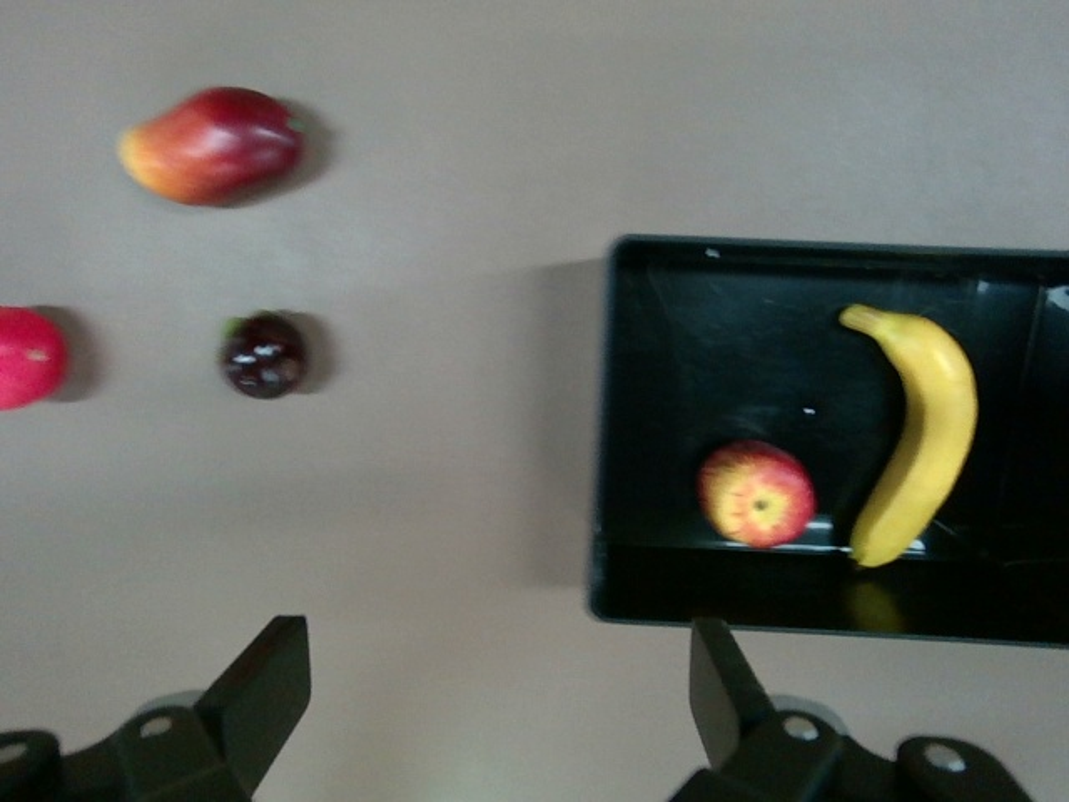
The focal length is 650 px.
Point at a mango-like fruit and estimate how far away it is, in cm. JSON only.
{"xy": [227, 141], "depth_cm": 40.8}
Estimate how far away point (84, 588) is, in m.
0.551
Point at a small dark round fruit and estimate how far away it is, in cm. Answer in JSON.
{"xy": [264, 355], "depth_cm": 44.1}
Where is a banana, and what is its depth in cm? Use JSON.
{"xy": [929, 360], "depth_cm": 43.1}
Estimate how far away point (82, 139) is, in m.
0.464
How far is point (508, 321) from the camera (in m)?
0.477
